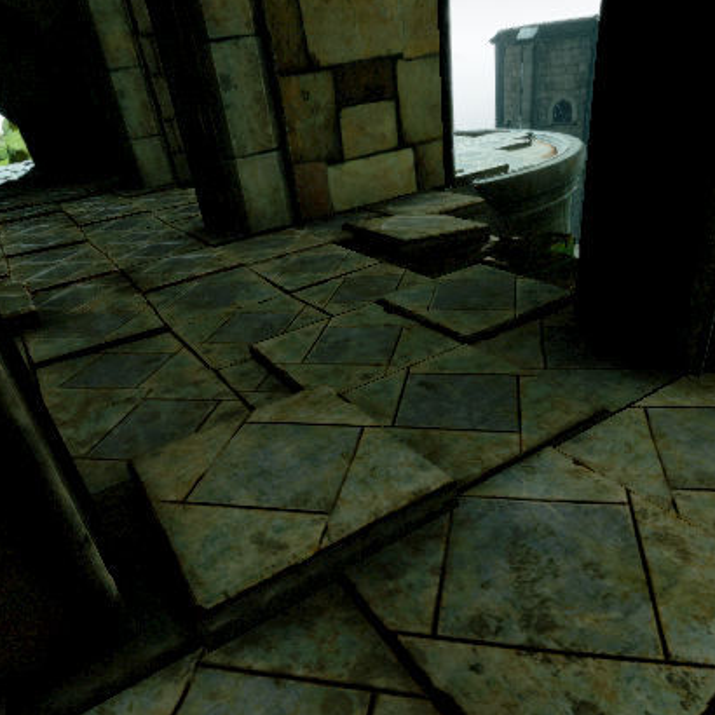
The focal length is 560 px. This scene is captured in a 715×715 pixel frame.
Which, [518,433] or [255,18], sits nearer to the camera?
[518,433]

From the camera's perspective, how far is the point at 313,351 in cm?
280

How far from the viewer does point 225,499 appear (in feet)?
5.46

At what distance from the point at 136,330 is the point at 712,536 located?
3.16 meters

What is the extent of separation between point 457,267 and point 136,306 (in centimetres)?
230

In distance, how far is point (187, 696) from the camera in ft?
4.13

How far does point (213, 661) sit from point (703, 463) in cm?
160

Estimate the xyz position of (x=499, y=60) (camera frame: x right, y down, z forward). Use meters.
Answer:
(7.24, -14.91, 29.85)

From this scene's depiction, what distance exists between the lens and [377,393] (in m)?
2.32

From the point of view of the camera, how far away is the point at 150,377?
2932mm

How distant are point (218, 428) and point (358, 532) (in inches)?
30.3

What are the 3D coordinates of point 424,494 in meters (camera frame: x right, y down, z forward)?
(0.20, 0.41, 1.60)

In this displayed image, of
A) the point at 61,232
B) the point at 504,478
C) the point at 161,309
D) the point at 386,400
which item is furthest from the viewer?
the point at 61,232

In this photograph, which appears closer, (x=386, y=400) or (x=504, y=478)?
(x=504, y=478)

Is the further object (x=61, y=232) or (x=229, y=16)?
(x=61, y=232)

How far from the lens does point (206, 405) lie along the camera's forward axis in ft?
8.30

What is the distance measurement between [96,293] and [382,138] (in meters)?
3.18

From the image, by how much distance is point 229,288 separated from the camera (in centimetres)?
410

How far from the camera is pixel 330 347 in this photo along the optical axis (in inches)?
111

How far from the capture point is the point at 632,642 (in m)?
1.21

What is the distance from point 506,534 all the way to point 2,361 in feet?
4.69

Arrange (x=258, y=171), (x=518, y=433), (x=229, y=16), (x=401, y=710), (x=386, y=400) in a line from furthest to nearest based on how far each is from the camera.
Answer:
1. (x=258, y=171)
2. (x=229, y=16)
3. (x=386, y=400)
4. (x=518, y=433)
5. (x=401, y=710)

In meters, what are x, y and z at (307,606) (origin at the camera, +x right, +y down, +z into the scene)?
(-0.13, 0.67, 1.45)
